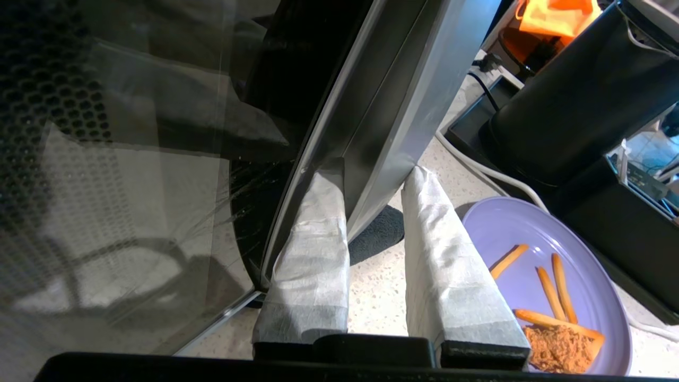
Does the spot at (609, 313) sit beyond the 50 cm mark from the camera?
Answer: No.
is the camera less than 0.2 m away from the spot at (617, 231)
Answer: No.
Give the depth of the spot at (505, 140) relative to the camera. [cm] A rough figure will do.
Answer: About 42 cm.
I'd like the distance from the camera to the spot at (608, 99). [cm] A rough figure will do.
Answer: About 33 cm.
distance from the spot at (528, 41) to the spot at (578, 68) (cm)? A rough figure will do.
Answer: About 118 cm.
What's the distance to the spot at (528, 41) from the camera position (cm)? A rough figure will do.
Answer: About 131 cm.
